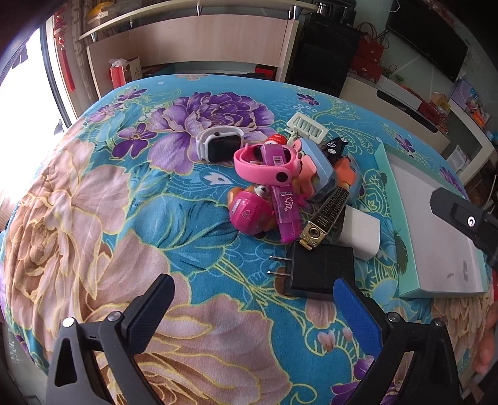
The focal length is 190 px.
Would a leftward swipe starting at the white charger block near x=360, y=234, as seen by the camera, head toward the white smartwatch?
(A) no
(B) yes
(B)
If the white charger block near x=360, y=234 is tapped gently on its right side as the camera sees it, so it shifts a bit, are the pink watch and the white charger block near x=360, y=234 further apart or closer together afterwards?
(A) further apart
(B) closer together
(B)
